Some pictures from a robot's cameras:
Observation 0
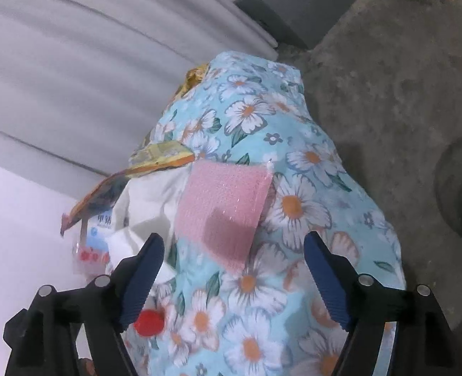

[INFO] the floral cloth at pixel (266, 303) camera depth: 13.4 cm
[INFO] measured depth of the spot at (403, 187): 46.6 cm
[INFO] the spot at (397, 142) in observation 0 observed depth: 50.5 cm
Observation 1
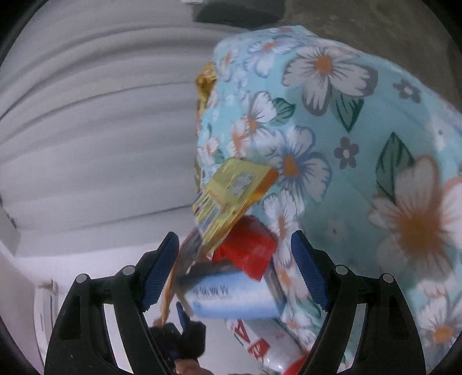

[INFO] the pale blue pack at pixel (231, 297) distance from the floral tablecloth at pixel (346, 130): 20.6 cm
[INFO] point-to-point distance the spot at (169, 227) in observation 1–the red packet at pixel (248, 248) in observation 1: 126.6 cm
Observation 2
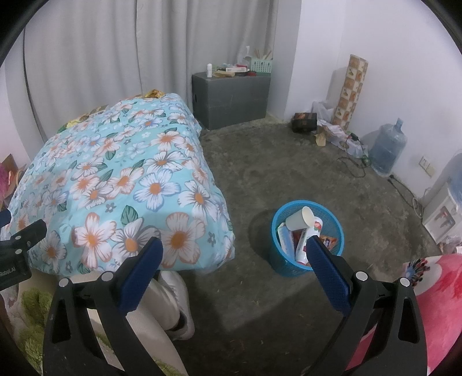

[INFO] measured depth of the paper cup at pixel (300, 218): 55.5 cm
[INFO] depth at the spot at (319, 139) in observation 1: 11.7 cm
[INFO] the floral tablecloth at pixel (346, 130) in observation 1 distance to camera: 9.4 cm
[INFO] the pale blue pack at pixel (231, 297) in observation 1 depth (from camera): 18.6 cm
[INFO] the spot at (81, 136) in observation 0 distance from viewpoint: 107.6 cm
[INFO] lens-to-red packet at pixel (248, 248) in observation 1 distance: 18.3 cm
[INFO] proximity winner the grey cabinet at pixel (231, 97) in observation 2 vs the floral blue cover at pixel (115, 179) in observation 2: the floral blue cover
